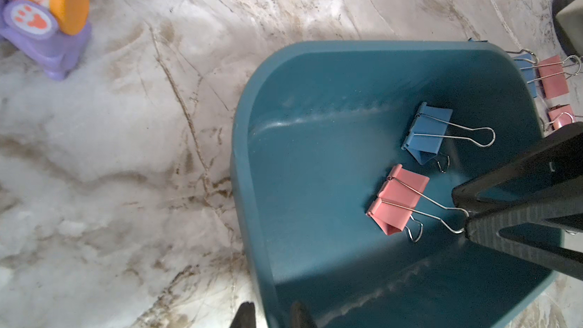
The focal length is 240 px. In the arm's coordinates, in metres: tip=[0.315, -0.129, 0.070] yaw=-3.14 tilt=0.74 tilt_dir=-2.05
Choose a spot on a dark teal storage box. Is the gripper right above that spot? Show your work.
Dark teal storage box: at (408, 304)
Where the gripper would land: (275, 311)
Error right in the picture ≈ 0.111 m
Error up in the picture ≈ -0.019 m (measured in the arm's xy plane; from this camera angle, the point appears above the landing spot)
Picture right, in the arm's axes = (cos(yaw), sin(yaw)) = (cos(-3.14), sin(-3.14)) = (-1.000, -0.002)
Picture up, in the arm's axes = (-sin(yaw), cos(yaw)) = (0.002, -1.000)
Move = error right × picture right + error up × picture up = 0.111 × (-1.000, -0.002) + (-0.019) × (0.002, -1.000) = (-0.111, 0.019) m
Target = tip + move = (0.315, -0.129) + (-0.111, 0.019) = (0.204, -0.110) m
Distance to move = √((-0.111)² + 0.019²) = 0.113 m
Lined up (within 0.02 m)? 0.113 ≥ 0.02, so no
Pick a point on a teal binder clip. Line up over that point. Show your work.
Teal binder clip: at (431, 123)
Where the gripper would land: (275, 311)
Error right in the picture ≈ 0.166 m
Error up in the picture ≈ 0.114 m
Picture right, in the arm's axes = (cos(yaw), sin(yaw)) = (cos(-3.14), sin(-3.14)) = (-1.000, -0.002)
Picture up, in the arm's axes = (-sin(yaw), cos(yaw)) = (0.002, -1.000)
Move = error right × picture right + error up × picture up = 0.166 × (-1.000, -0.002) + 0.114 × (0.002, -1.000) = (-0.166, -0.114) m
Target = tip + move = (0.315, -0.129) + (-0.166, -0.114) = (0.149, -0.243) m
Distance to move = √((-0.166)² + (-0.114)²) = 0.201 m
Lined up before the move (within 0.02 m)? 0.201 ≥ 0.02, so no
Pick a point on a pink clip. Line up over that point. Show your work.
Pink clip: at (391, 217)
Where the gripper would land: (275, 311)
Error right in the picture ≈ 0.115 m
Error up in the picture ≈ 0.037 m
Picture right, in the arm's axes = (cos(yaw), sin(yaw)) = (cos(-3.14), sin(-3.14)) = (-1.000, -0.002)
Picture up, in the arm's axes = (-sin(yaw), cos(yaw)) = (0.002, -1.000)
Move = error right × picture right + error up × picture up = 0.115 × (-1.000, -0.002) + 0.037 × (0.002, -1.000) = (-0.115, -0.037) m
Target = tip + move = (0.315, -0.129) + (-0.115, -0.037) = (0.200, -0.166) m
Distance to move = √((-0.115)² + (-0.037)²) = 0.121 m
Lined up before the move (within 0.02 m)? 0.121 ≥ 0.02, so no
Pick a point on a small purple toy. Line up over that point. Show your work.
Small purple toy: at (31, 22)
Where the gripper would land: (275, 311)
Error right in the picture ≈ -0.098 m
Error up in the picture ≈ 0.107 m
Picture right, in the arm's axes = (cos(yaw), sin(yaw)) = (cos(-3.14), sin(-3.14)) = (-1.000, -0.002)
Picture up, in the arm's axes = (-sin(yaw), cos(yaw)) = (0.002, -1.000)
Move = error right × picture right + error up × picture up = -0.098 × (-1.000, -0.002) + 0.107 × (0.002, -1.000) = (0.098, -0.107) m
Target = tip + move = (0.315, -0.129) + (0.098, -0.107) = (0.413, -0.236) m
Distance to move = √(0.098² + (-0.107)²) = 0.145 m
Lined up before the move (within 0.02 m)? 0.145 ≥ 0.02, so no
